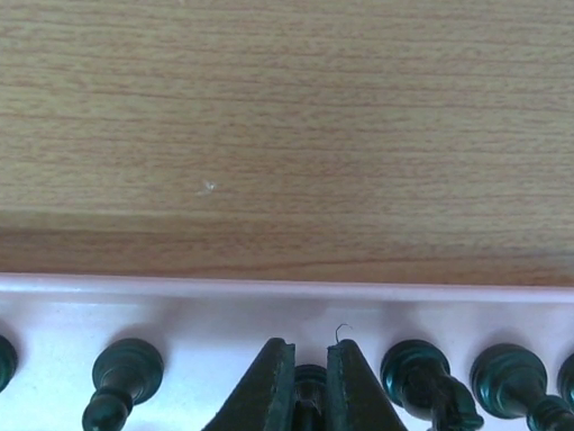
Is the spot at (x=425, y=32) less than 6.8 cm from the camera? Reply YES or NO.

NO

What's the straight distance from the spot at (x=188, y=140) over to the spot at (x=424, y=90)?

About 5.8 cm

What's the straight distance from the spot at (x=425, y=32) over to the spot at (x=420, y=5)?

About 0.6 cm

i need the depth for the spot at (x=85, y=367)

About 10.7 cm

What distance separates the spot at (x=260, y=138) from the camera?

About 10.4 cm

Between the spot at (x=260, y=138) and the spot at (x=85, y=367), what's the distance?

About 6.8 cm

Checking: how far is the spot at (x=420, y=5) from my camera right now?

About 10.1 cm

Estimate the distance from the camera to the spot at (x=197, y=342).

About 10.8 cm

